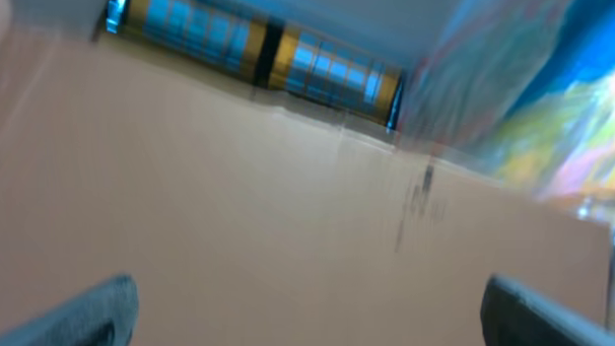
What depth does the camera see the spot at pixel (265, 22) at?
Answer:
84.8 inches
What depth does the camera see the spot at pixel (171, 328) at?
Answer:
24.3 inches
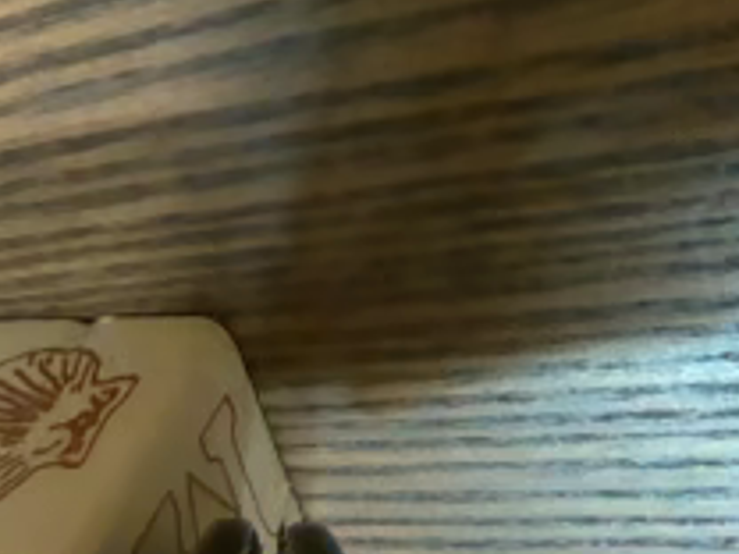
What depth does the camera see the spot at pixel (264, 278) at?
Answer:
4.0 inches
What depth does the camera see the spot at pixel (58, 189) at?
Answer:
4.0 inches
